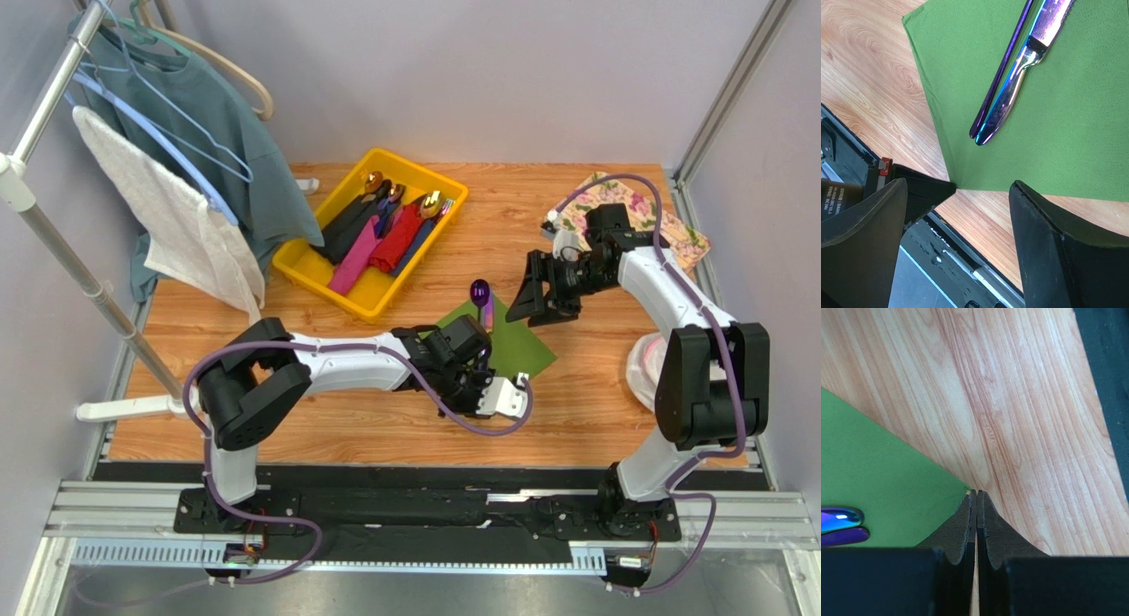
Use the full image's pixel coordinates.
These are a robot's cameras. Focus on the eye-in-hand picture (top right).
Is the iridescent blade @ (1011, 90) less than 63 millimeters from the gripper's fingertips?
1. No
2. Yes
1. No
